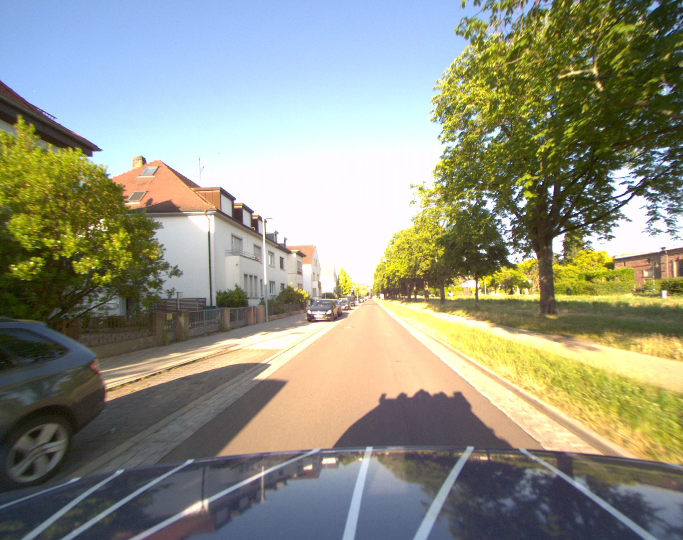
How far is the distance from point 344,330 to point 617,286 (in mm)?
43595

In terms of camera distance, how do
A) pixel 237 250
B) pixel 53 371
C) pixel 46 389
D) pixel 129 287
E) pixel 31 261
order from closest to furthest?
pixel 46 389 < pixel 53 371 < pixel 31 261 < pixel 129 287 < pixel 237 250

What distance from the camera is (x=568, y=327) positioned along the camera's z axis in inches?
398

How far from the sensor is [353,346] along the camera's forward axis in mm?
9906

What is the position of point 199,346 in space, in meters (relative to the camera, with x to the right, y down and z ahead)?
(-5.03, 2.79, 11.06)

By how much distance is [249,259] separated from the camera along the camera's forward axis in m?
23.5

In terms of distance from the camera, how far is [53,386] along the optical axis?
9.78 ft

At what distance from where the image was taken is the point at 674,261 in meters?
40.6

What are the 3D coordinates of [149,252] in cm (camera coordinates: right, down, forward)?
(-515, -41, 871)

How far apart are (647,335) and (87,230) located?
15.0 meters

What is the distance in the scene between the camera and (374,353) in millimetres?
8519

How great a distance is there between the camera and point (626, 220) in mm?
10468

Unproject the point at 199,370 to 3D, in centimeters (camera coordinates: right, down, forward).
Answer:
(-348, 250, 756)

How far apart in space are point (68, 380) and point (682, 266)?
67436 mm

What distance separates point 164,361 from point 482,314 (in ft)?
50.4

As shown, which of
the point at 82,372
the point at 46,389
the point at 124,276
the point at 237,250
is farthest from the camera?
the point at 237,250

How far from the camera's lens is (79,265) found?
7.53m

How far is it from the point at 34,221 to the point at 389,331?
38.1 ft

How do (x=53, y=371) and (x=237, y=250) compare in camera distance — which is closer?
(x=53, y=371)

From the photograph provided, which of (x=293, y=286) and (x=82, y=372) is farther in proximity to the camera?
(x=293, y=286)

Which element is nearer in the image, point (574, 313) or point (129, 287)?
point (129, 287)

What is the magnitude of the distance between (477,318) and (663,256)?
49327 millimetres

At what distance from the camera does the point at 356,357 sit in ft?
26.5
